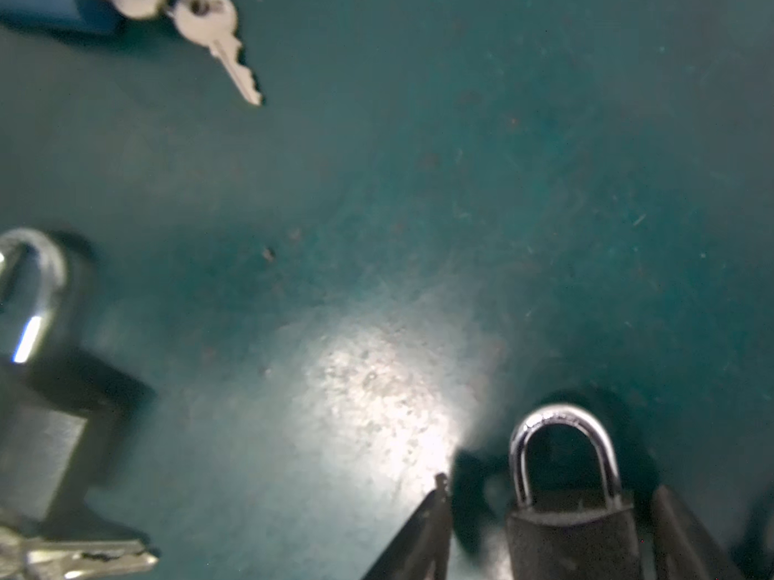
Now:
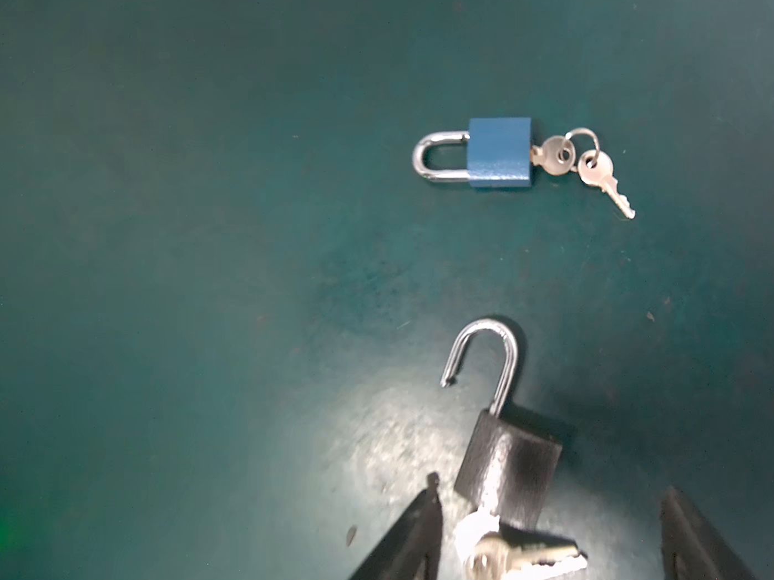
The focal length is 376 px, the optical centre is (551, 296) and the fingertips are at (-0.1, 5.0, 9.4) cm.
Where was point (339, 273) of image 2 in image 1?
out of view
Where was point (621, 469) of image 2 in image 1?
[209, 452]
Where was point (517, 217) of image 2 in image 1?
[94, 82]
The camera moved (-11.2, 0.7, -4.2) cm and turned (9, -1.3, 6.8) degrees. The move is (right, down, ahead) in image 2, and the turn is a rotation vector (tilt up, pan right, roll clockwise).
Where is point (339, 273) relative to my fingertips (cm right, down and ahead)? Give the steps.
Match in image 1: out of view, so can't triangulate
Estimated depth ≈ 15.3 cm
Right of the camera = (x − centre x) × depth ÷ focal length = (339 − 551) × 15.3 ÷ 376 = -8.6 cm
Down from the camera = (y − centre y) × depth ÷ focal length = (273 − 296) × 15.3 ÷ 376 = -0.9 cm
From the fingertips = (right, down, depth) − fingertips = (-8.6, -0.9, 15.3) − (-0.1, 5.0, 9.4) = (-8.5, -5.9, 5.9) cm
Would closing now pinch that exact spot? no
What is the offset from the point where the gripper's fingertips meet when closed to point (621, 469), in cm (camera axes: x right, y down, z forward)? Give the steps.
Match in image 1: (209, 452)
Lens distortion: small
Without the rotation = (209, 452) rotated by (-9, 1.3, -6.8) degrees = (220, 566)
Shift in x = 220 − 621 = -401 px
Pixels from centre = 220 − 551 = -331 px
Depth = (focal length × move right − pixels from centre × move ahead) ÷ shift = (376 × (-11.2) − (-331) × (-4.2)) ÷ (-401) = (-4211.2 − 1390.2) ÷ (-401) = -5601.4 ÷ (-401) = 14.0 cm
Right of the camera ≈ 2.6 cm
Down from the camera ≈ 6.0 cm
From the fingertips = (right, down, depth) − fingertips = (2.6, 6.0, 14.0) − (-0.1, 5.0, 9.4) = (2.7, 1.0, 4.6) cm
Would closing now pinch that exact spot? no
